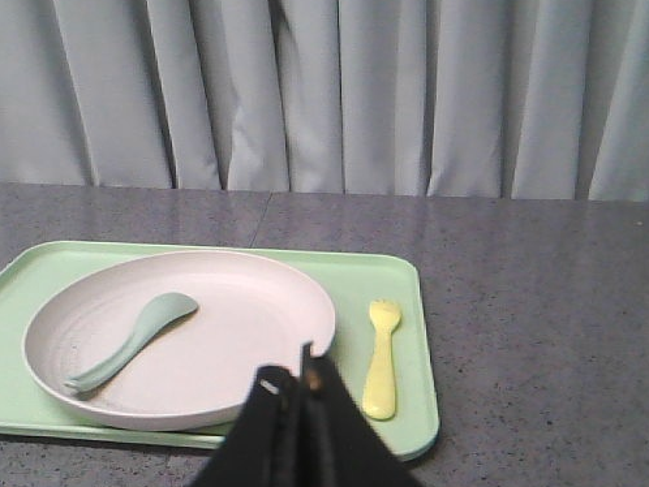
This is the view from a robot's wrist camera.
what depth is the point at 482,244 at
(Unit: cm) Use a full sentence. Relative to the camera, the point at 482,244 sits at a depth of 68 centimeters.
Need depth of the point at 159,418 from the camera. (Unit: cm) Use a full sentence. The camera is separated from the point at 159,418 by 38 centimeters.
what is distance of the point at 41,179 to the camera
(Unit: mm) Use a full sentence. The point at 41,179 lies at roughly 837 millimeters from the camera.
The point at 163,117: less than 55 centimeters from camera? no
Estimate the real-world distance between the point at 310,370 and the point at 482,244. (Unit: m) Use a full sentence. The distance of the point at 310,370 from the point at 482,244 is about 0.60 meters.
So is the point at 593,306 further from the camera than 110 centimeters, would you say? no
